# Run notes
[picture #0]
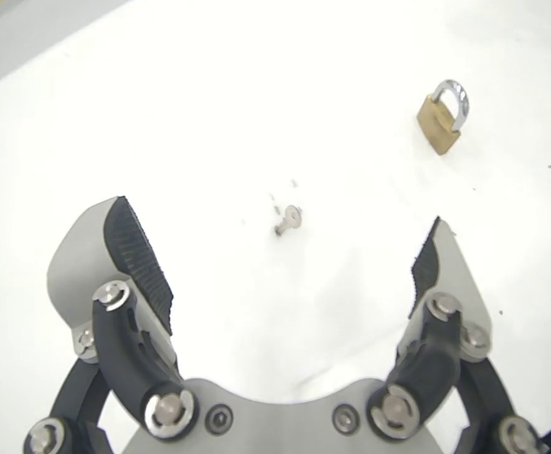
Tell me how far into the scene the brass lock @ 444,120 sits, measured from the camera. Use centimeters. 22.7 centimetres
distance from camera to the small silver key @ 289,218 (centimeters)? 25.7 centimetres
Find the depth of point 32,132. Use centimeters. 32.7 centimetres
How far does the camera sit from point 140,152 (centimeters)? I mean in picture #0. 30.0 centimetres
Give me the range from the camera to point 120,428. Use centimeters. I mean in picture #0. 23.8 centimetres
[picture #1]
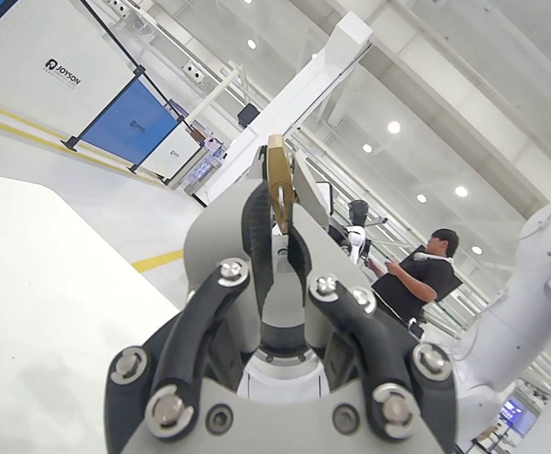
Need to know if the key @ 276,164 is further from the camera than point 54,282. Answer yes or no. No
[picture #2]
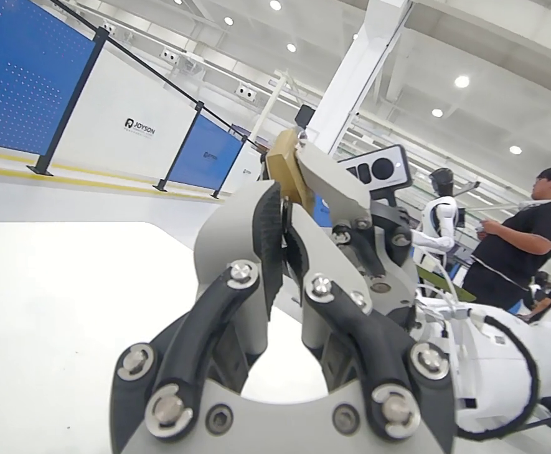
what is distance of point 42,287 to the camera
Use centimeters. 38.4 centimetres
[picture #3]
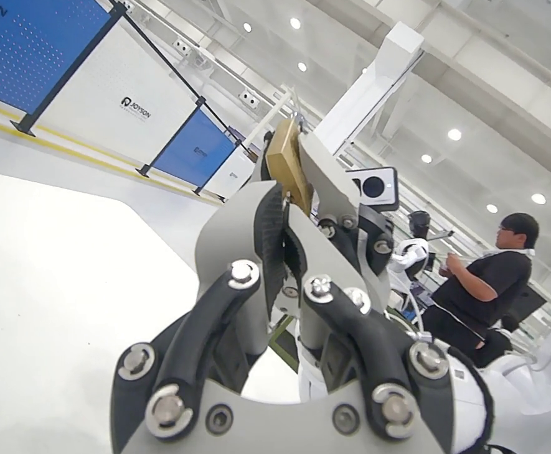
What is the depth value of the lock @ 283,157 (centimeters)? 14.8 centimetres
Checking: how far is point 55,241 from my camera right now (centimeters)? 42.3 centimetres
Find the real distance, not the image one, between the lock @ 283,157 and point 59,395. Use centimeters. 29.0 centimetres
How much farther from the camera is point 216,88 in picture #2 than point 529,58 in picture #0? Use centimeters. 651.2 centimetres
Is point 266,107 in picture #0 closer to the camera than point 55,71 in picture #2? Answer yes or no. Yes
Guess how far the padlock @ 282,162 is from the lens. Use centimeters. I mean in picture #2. 16.3 centimetres
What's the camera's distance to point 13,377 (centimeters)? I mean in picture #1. 27.7 centimetres
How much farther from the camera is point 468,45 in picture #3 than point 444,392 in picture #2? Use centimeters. 462.6 centimetres
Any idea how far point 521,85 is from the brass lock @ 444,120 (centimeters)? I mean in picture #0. 11.7 centimetres
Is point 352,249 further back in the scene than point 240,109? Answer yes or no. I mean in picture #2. No
